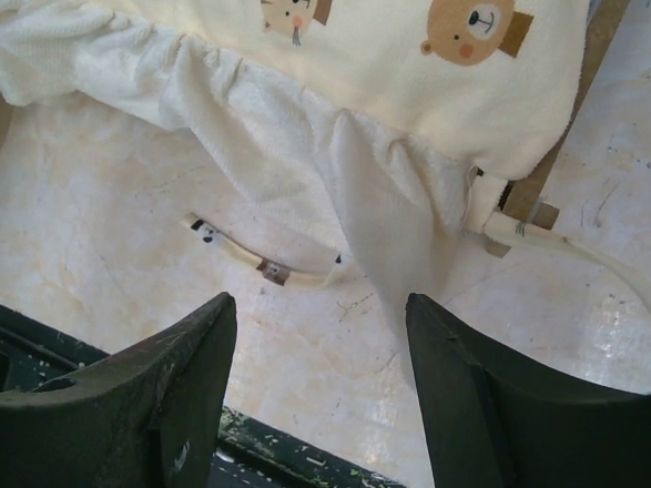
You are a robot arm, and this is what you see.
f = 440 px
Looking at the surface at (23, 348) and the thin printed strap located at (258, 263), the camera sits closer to the thin printed strap located at (258, 263).
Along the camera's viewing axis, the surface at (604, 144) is 24 centimeters out.
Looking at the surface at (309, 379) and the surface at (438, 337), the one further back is the surface at (309, 379).
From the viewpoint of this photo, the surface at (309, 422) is 28 centimeters away.
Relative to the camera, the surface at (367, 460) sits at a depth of 27 centimeters.
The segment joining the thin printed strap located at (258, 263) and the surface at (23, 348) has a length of 24 centimeters.
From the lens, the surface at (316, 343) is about 29 centimeters away.
